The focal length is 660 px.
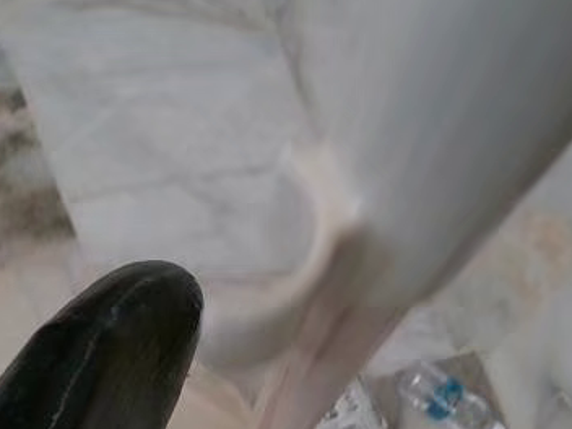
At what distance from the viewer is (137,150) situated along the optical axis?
0.908 m

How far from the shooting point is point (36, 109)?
0.905m

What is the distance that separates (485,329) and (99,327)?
88.8 cm

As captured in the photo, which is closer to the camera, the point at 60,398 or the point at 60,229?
the point at 60,398

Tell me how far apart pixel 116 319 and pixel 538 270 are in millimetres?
970

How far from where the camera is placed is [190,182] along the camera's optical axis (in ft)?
2.963

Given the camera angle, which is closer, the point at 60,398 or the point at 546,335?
the point at 60,398

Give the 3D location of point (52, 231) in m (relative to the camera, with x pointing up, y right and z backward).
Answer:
(-0.023, -0.297, -0.832)

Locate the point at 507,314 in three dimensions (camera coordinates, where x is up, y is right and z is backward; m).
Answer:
(-0.143, 0.316, -0.914)

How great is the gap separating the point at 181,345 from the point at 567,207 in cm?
103.9

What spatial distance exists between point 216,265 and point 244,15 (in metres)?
0.428

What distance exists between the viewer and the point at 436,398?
82.1 centimetres

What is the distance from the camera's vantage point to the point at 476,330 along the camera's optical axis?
89.2 cm

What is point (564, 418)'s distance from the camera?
0.859 metres

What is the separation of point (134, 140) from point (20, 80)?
0.178m

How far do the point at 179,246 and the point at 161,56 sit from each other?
305mm

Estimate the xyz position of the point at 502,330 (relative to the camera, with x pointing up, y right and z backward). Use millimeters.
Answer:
(-164, 305, -900)

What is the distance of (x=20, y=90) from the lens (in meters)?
0.913

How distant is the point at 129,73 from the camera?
0.959m

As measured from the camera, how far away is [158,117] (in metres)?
0.937
